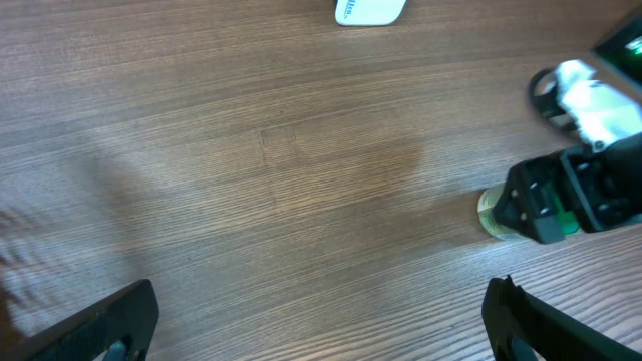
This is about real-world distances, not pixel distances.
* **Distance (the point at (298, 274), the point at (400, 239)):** 12 cm
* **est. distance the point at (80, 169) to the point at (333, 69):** 29 cm
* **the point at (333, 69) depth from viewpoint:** 40 cm
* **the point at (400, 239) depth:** 37 cm
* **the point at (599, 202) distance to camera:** 24 cm
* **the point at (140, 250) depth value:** 31 cm
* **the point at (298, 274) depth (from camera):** 33 cm
